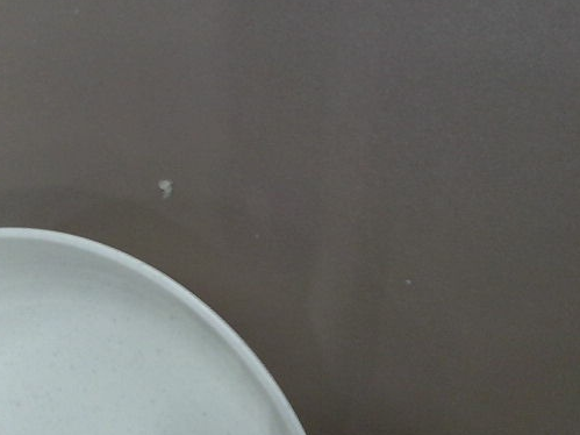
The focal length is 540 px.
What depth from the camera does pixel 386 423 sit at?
0.166 m

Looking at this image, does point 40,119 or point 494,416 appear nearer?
point 494,416

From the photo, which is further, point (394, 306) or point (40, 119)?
point (40, 119)

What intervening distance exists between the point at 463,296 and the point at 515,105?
0.056m

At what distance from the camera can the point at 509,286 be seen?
6.19 inches

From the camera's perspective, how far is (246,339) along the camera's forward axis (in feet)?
0.571

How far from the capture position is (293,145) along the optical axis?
168mm

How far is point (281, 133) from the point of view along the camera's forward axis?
0.168 metres

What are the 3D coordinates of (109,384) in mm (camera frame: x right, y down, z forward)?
(-61, 57, 180)

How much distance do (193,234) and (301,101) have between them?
55 millimetres

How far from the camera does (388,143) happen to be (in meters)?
0.162

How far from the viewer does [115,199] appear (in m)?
0.181

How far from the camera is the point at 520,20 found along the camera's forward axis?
0.153 metres

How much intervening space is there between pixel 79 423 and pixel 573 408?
0.516ft

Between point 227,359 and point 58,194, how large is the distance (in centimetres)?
8.2

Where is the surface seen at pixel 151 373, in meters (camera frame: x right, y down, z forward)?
(-0.046, 0.052, 0.177)

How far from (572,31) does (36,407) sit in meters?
0.208

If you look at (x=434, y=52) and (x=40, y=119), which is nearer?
(x=434, y=52)

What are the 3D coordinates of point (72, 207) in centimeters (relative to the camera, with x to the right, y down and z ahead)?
(-7.6, -0.3, 18.5)

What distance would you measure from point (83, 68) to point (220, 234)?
0.074 meters

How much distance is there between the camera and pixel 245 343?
0.174 meters
